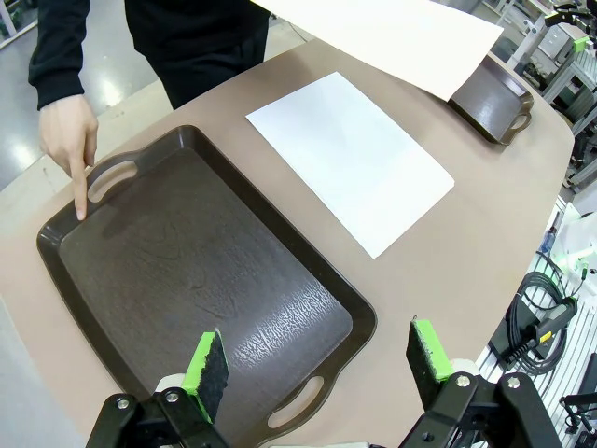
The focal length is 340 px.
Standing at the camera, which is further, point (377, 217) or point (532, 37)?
point (532, 37)

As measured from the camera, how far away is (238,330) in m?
0.388

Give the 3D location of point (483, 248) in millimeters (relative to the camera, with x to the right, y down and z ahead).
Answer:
(294, 16, 492)

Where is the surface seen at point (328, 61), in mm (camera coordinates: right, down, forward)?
(51, -347, 593)

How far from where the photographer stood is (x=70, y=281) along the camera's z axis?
1.206 ft

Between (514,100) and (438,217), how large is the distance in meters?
0.460

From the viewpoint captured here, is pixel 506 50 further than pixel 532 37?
Yes

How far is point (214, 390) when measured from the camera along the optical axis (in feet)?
0.369

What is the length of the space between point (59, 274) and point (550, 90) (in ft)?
7.922

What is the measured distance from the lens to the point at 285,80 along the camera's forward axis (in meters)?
0.552

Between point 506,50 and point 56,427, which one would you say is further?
point 506,50

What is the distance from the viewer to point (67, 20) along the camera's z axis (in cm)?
27.8

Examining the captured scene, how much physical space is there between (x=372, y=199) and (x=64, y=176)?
1.591 meters

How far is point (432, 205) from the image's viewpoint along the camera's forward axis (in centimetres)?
50.3

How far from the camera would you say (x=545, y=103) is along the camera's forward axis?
2.322 ft

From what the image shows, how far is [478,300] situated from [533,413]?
439mm

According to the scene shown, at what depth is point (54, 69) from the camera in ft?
0.956

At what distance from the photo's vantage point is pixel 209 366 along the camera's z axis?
0.380ft

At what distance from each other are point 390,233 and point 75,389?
478 mm

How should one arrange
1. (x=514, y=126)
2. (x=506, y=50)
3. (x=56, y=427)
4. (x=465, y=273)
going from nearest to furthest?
(x=465, y=273) < (x=514, y=126) < (x=56, y=427) < (x=506, y=50)

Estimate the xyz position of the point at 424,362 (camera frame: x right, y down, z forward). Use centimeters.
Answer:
(4.4, 4.5, 11.1)

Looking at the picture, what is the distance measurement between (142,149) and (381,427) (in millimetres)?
498

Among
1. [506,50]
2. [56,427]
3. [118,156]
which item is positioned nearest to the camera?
[118,156]
